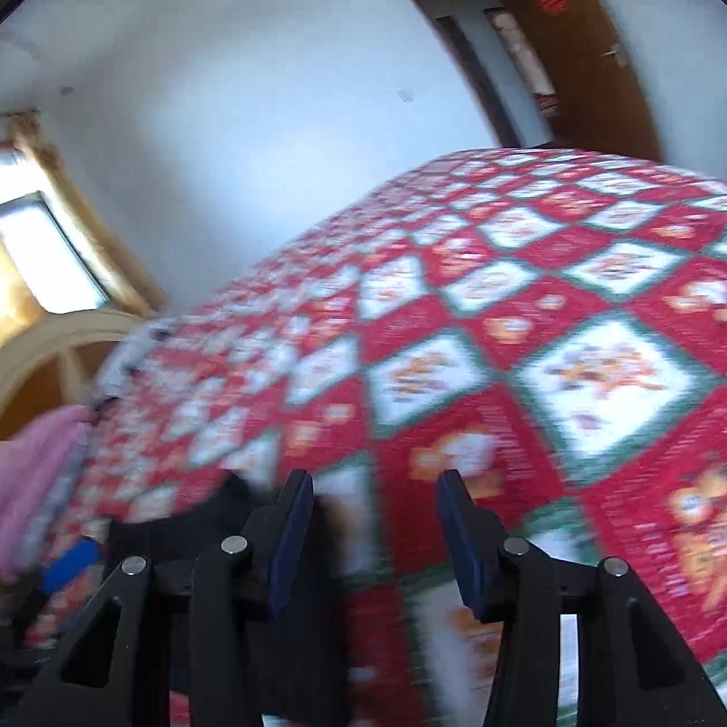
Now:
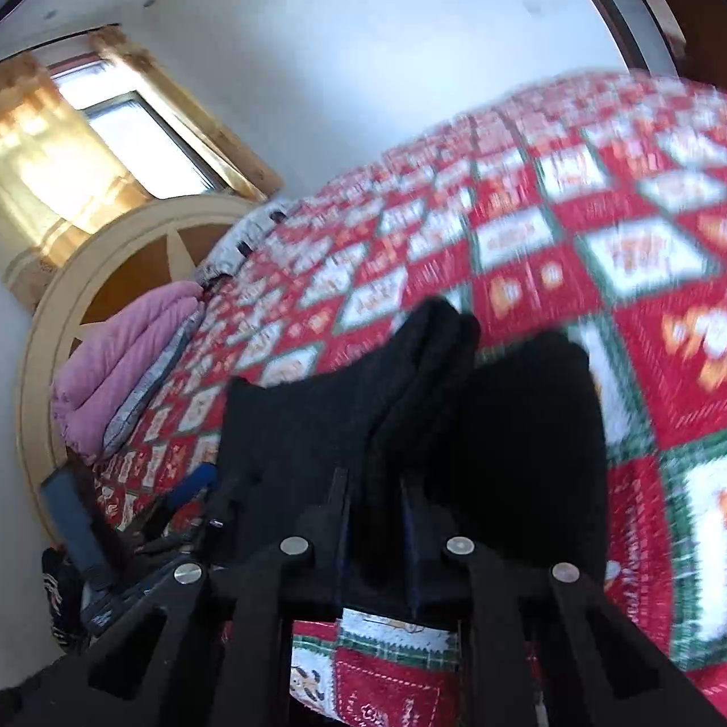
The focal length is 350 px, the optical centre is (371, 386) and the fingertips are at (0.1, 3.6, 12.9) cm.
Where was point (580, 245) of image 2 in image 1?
[368, 376]
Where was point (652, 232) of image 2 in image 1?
[437, 347]
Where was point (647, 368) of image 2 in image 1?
[396, 502]
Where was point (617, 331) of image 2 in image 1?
[376, 468]
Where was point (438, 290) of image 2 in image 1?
[259, 430]
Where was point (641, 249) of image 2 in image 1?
[422, 369]
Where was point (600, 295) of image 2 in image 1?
[371, 430]
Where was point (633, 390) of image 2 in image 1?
[380, 525]
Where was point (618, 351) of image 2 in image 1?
[373, 488]
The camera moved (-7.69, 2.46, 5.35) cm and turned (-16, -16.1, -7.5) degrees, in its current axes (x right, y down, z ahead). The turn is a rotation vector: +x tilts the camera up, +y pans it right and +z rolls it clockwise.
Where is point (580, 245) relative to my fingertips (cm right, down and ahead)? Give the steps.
Same point in image 1: (368, 376)
Lens distortion: too large to triangulate
Depth by eye ≈ 22.2 cm
Right of the camera ≈ 16.3 cm
Down from the camera ≈ -11.1 cm
Offset = (right, down, depth) - fingertips = (16.3, -11.1, 22.2) - (0.1, 3.6, 12.9) = (16.2, -14.7, 9.3) cm
Is that point where the fingertips would close? no
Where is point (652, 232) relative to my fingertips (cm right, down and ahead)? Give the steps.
Same point in image 1: (437, 347)
Lens distortion: too large to triangulate
Depth by eye ≈ 17.8 cm
Right of the camera ≈ 21.1 cm
Down from the camera ≈ -11.6 cm
Offset = (right, down, depth) - fingertips = (21.1, -11.6, 17.8) - (0.1, 3.6, 12.9) = (21.0, -15.2, 4.9) cm
Is that point where the fingertips would close? no
